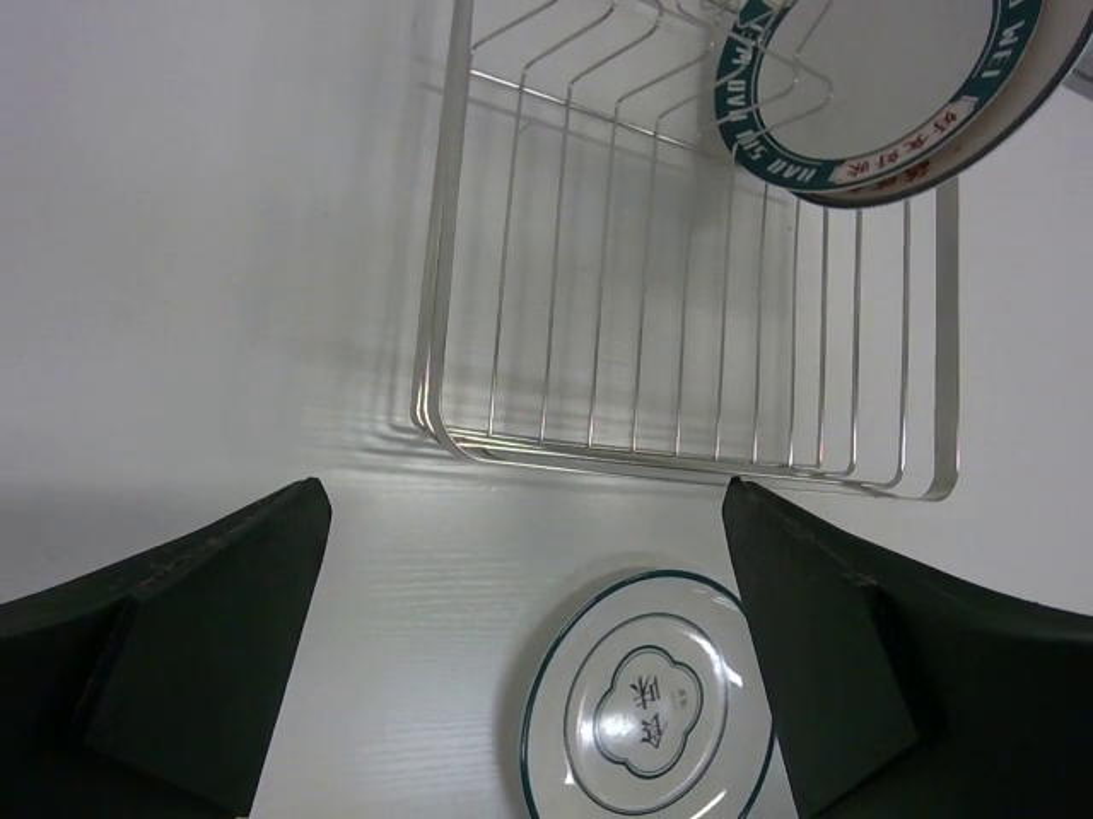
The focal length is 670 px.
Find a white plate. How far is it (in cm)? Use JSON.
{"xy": [1064, 29], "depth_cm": 32.1}
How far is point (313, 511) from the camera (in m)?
0.139
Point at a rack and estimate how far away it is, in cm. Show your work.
Pixel: (642, 311)
Edges: (431, 220), (957, 260)
Span in pixels = sqrt((957 - 431)^2 + (260 - 220)^2) = 528 px
Real span: about 31.1 cm
Distance from the camera = focal length * real span / span in pixels = 670 * 31.1 / 528 = 39.5 cm
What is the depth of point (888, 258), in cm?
52.2
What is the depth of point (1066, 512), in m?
0.607
